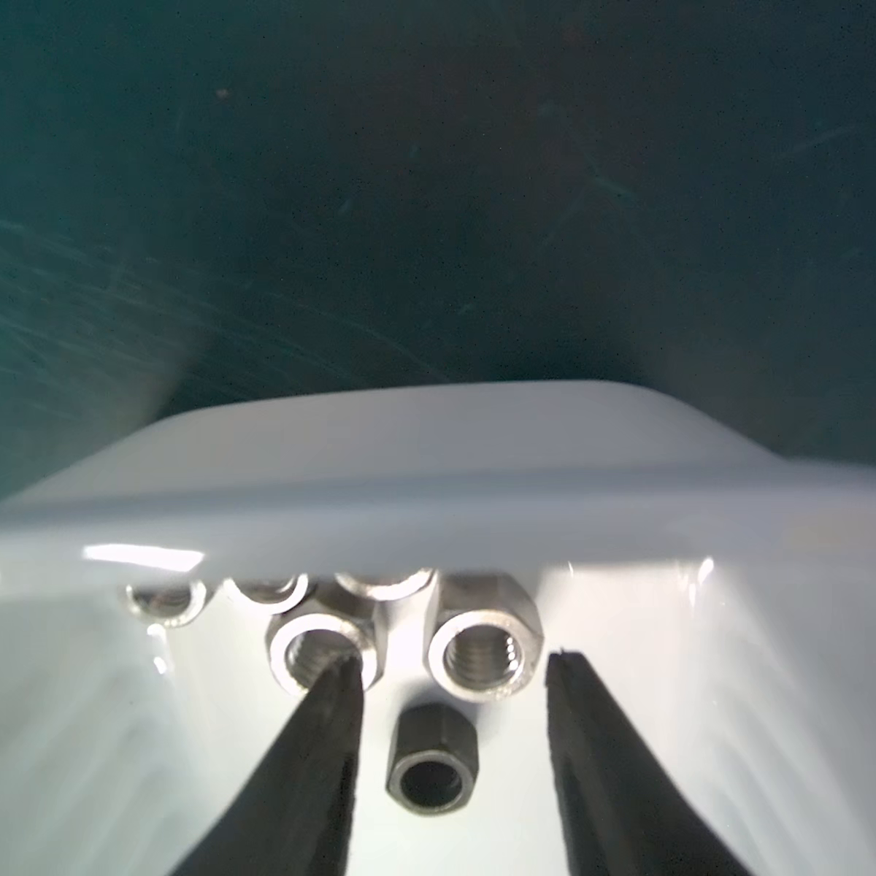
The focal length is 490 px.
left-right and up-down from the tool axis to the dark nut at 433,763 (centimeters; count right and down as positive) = (-0.2, 2.9)
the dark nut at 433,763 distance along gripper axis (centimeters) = 0.7
